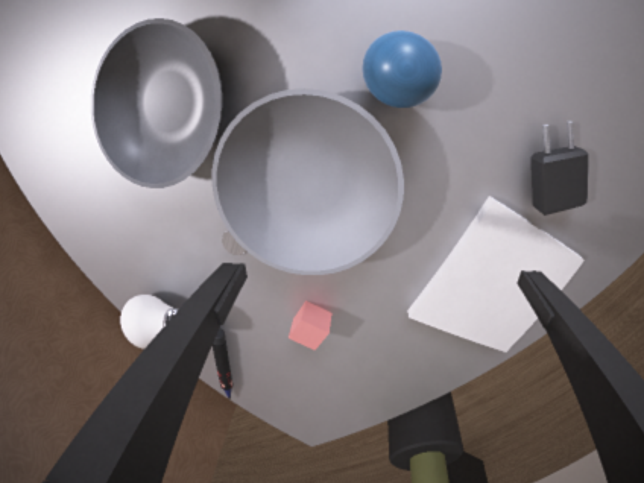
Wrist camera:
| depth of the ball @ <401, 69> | 12 cm |
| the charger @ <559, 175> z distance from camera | 15 cm |
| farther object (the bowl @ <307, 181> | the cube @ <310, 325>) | The cube |
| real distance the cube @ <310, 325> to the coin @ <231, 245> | 8 cm |
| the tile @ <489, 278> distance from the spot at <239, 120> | 19 cm |
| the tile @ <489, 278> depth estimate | 20 cm |
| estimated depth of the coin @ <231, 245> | 22 cm |
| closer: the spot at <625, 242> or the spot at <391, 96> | The spot at <391, 96> |
